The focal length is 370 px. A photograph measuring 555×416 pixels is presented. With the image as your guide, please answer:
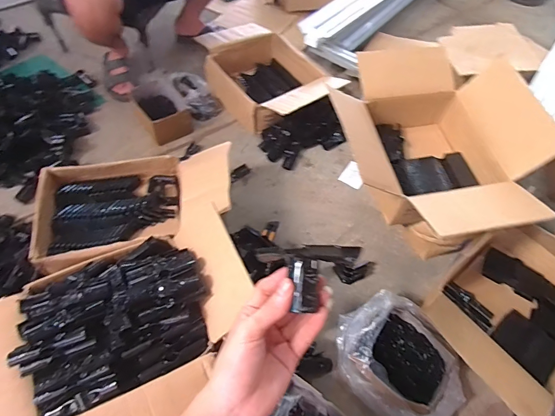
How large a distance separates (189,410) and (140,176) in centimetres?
81.9

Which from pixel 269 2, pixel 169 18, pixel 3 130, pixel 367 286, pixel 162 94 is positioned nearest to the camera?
pixel 367 286

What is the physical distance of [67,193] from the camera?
985mm

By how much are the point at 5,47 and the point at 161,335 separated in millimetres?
1303

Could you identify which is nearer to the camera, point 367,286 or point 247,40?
point 367,286

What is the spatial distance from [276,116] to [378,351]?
0.773m

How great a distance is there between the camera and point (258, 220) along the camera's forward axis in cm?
108.5

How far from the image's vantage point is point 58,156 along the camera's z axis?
44.96 inches

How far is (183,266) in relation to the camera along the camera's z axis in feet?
2.528

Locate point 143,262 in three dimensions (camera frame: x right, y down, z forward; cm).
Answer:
(-27.8, 11.3, 78.2)

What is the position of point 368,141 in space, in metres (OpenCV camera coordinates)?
(0.209, -0.154, 0.848)

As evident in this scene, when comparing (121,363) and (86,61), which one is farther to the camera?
(86,61)

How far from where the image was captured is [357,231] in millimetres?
1055

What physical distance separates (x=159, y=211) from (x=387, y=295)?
0.616m

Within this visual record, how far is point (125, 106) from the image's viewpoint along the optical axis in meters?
1.262

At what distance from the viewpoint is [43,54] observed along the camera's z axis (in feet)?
4.808

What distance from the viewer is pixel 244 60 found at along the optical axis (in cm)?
137.8

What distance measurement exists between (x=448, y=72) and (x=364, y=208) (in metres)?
0.436

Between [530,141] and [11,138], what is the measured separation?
1.356 m

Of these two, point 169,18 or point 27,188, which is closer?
point 27,188

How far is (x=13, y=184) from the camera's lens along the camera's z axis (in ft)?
3.537

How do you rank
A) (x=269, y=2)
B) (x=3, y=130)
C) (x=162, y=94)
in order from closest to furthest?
1. (x=3, y=130)
2. (x=162, y=94)
3. (x=269, y=2)

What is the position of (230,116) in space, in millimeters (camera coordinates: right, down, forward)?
(-164, -321, 1298)
